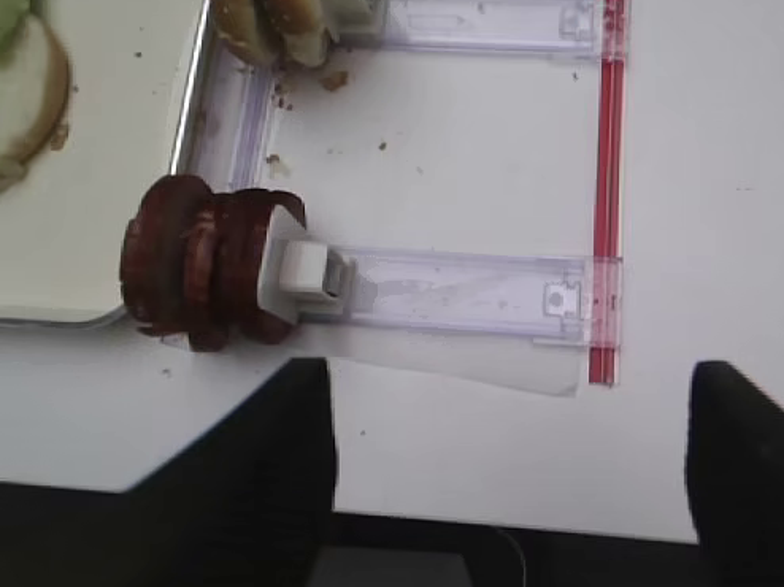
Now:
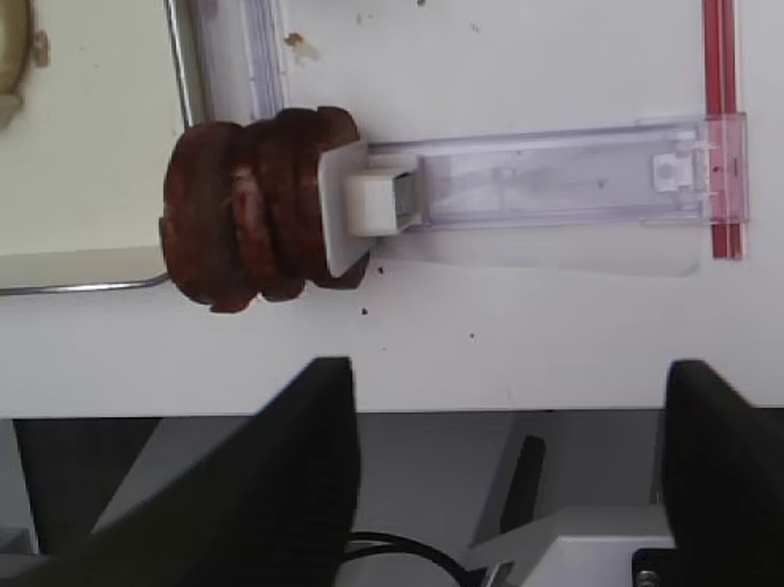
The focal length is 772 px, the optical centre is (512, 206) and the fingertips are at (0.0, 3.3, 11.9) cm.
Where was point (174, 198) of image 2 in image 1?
[148, 206]
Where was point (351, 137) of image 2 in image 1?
[300, 218]
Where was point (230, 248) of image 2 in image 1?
[176, 272]
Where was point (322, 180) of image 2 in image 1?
[270, 232]
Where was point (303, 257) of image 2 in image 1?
[235, 291]
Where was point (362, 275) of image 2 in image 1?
[282, 338]
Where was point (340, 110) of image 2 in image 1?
[294, 196]
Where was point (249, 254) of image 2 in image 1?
[190, 279]
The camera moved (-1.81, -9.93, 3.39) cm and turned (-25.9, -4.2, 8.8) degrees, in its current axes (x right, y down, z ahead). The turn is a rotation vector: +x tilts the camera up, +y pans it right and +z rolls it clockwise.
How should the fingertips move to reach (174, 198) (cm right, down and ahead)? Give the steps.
Same point in image 1: (148, 206)
Lens distortion: small
Corrected for the turn = (148, 206) rotated by (25.9, 4.2, -8.8) degrees = (163, -103)
Parallax in y = -103 - 198 = -301 px
Pixels from centre = -103 - 206 = -309 px
Depth = (focal length * move down - pixels from centre * move ahead) / parallax = (772 * (-9.93) - (-309) * 3.39) / (-301) = (-7665.96 - (-1047.51)) / (-301) = -6618.45 / (-301) = 22.0 cm
Right of the camera = (x - centre x) * depth / focal length = (174 - 512) * 22.0 / 772 = -9.6 cm
Down from the camera = (y - centre y) * depth / focal length = (198 - 206) * 22.0 / 772 = -0.2 cm
Offset = (right, down, depth) - fingertips = (-9.6, -0.2, 22.0) - (0.0, 3.3, 11.9) = (-9.6, -3.5, 10.1) cm
Would closing now pinch that exact spot? no
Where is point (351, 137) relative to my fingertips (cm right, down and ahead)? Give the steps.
Same point in image 1: (300, 218)
Lens distortion: small
Corrected for the turn = (300, 218) rotated by (25.9, 4.2, -8.8) degrees = (320, -117)
Parallax in y = -117 - 137 = -254 px
Pixels from centre = -117 - 206 = -323 px
Depth = (focal length * move down - pixels from centre * move ahead) / parallax = (772 * (-9.93) - (-323) * 3.39) / (-254) = (-7665.96 - (-1094.97)) / (-254) = -6570.99 / (-254) = 25.9 cm
Right of the camera = (x - centre x) * depth / focal length = (351 - 512) * 25.9 / 772 = -5.4 cm
Down from the camera = (y - centre y) * depth / focal length = (137 - 206) * 25.9 / 772 = -2.3 cm
Offset = (right, down, depth) - fingertips = (-5.4, -2.3, 25.9) - (0.0, 3.3, 11.9) = (-5.4, -5.6, 14.0) cm
Would closing now pinch that exact spot? no
